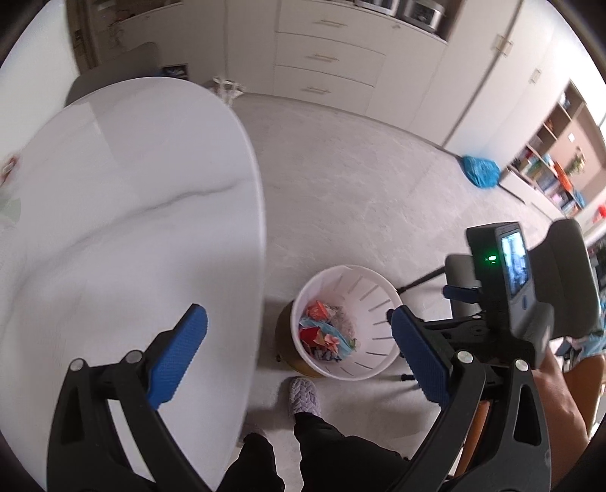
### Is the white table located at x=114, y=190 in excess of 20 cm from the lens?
yes

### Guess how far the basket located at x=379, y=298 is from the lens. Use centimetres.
~53.5 cm

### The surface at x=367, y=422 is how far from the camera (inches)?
~30.2 in

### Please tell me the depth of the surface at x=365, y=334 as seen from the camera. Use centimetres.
~58.8 cm

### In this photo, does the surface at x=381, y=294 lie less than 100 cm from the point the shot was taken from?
yes

